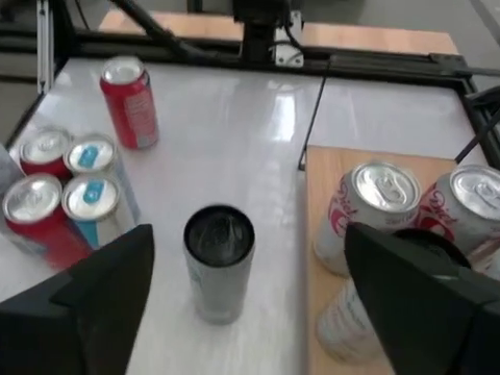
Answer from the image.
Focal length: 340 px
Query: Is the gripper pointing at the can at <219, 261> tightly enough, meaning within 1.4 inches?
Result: No.
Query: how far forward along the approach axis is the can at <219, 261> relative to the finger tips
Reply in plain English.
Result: 4.4 inches from the fingertips.
